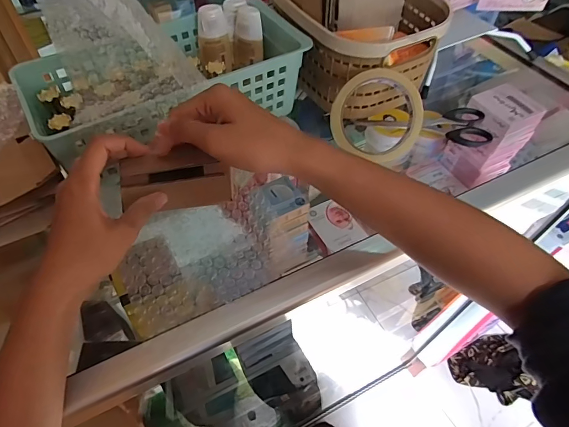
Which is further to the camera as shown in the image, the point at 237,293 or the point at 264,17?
the point at 264,17

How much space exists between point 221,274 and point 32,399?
0.168 metres

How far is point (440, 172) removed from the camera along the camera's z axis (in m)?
0.684

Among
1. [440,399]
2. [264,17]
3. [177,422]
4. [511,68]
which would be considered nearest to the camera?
[264,17]

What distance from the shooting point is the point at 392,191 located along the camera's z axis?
29.3cm

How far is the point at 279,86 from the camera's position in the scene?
17.58 inches

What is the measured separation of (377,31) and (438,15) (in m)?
0.094

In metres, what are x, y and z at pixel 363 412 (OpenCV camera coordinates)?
(0.256, 0.659, 1.218)

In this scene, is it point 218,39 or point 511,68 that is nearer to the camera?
point 218,39

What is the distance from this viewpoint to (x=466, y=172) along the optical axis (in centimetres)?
66.1

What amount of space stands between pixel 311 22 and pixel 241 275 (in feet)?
0.937

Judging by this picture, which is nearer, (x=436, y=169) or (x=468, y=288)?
(x=468, y=288)

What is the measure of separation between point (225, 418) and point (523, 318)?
106.4 centimetres

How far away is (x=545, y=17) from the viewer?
128.6cm

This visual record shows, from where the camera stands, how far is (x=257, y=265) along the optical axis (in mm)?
349

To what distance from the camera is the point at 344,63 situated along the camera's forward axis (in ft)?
1.394

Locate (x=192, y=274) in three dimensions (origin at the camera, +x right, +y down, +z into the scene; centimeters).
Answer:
(-8.6, 5.7, 34.1)

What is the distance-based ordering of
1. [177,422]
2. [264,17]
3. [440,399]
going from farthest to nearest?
[440,399] > [177,422] > [264,17]

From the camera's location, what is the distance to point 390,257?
14.25 inches

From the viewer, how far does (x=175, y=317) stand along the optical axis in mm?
313

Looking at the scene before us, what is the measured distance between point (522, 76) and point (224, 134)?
50.0cm

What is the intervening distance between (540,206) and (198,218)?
0.607 metres

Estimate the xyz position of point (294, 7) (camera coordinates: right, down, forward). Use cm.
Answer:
(0.9, -23.1, 45.2)
